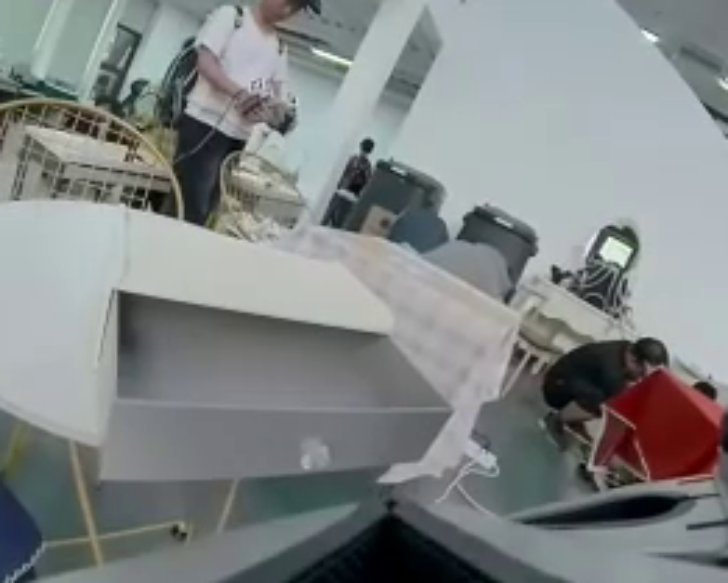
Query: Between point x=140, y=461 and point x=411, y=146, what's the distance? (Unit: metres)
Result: Around 3.96 metres.
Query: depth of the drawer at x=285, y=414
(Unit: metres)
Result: Maybe 0.23 metres.
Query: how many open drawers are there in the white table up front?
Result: just one
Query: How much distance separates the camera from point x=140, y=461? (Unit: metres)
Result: Estimated at 0.20 metres.
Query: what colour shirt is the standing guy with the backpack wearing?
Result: His shirt is white.
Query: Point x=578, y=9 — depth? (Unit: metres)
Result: Maybe 3.20 metres.
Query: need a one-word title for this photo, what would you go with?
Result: Workspace
